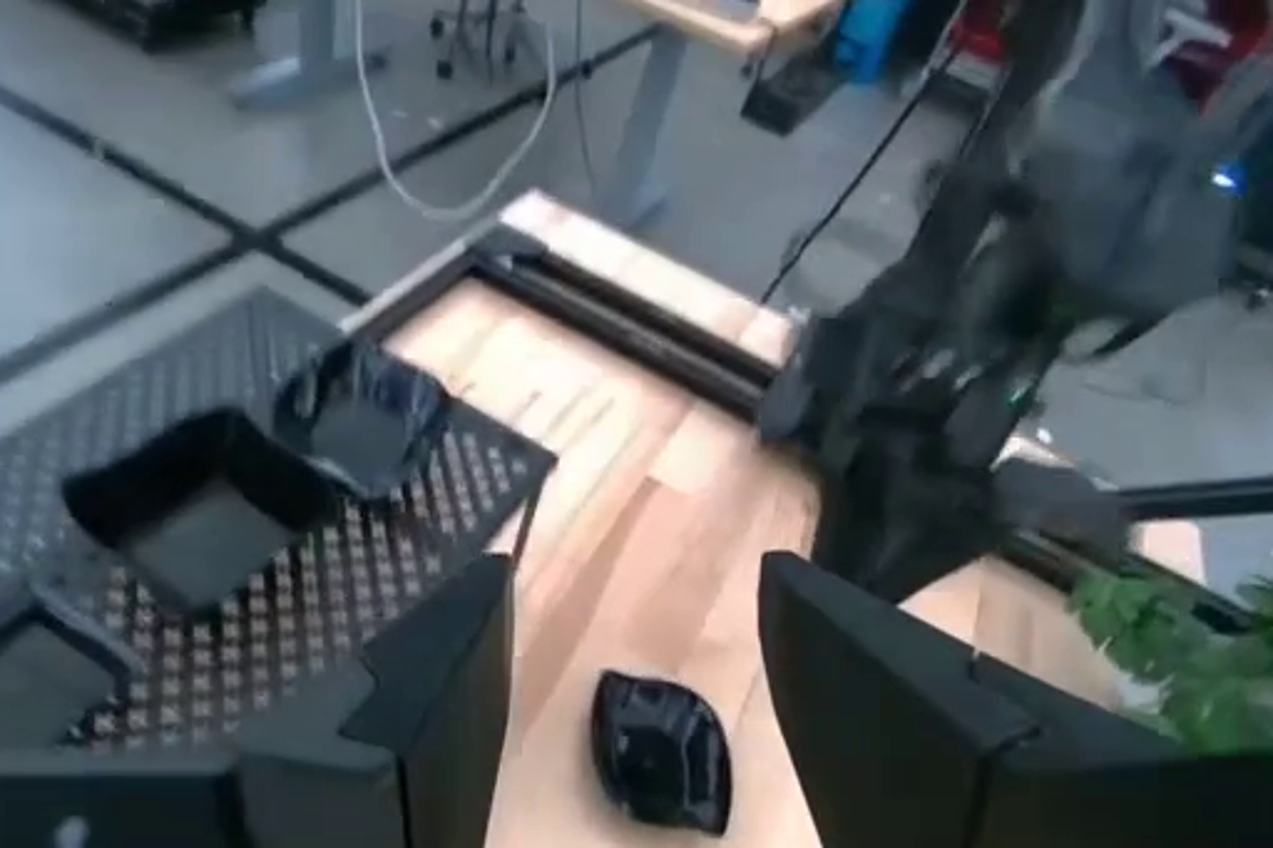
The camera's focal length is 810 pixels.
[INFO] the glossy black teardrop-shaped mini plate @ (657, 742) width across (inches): 3.1
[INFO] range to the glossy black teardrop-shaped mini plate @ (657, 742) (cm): 45.9
